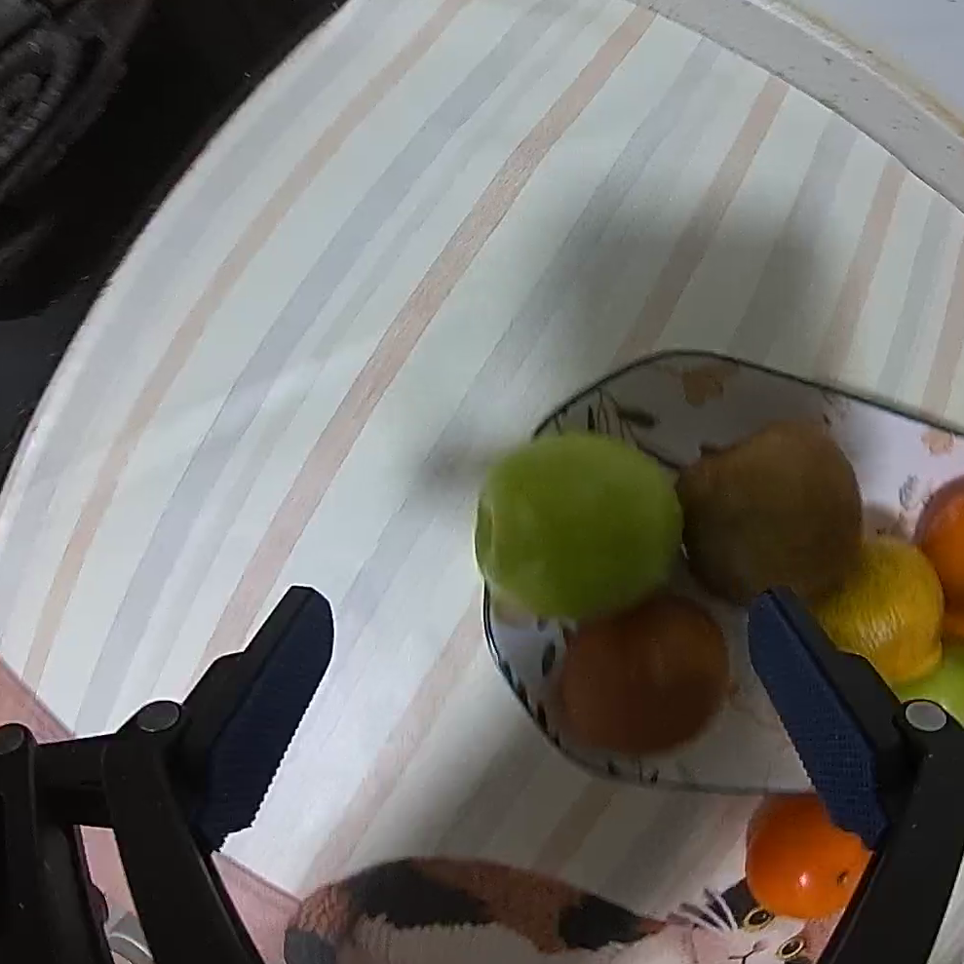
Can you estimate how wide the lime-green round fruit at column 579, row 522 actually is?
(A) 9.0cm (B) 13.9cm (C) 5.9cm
C
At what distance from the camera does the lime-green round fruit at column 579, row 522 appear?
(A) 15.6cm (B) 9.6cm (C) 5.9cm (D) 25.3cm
A
